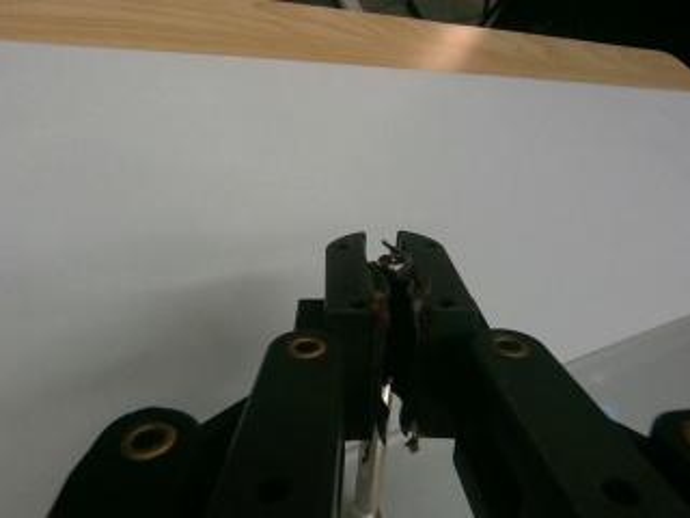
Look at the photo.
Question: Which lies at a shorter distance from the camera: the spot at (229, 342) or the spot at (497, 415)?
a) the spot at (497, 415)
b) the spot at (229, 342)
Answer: a

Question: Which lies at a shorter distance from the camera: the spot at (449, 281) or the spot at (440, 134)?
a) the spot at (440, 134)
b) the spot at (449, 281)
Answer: b

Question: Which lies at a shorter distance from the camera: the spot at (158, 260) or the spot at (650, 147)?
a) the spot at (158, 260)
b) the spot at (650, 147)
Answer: a

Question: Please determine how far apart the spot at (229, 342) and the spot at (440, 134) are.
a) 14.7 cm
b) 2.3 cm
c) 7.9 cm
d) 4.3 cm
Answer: a

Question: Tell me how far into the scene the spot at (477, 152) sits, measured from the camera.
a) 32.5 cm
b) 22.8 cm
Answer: b

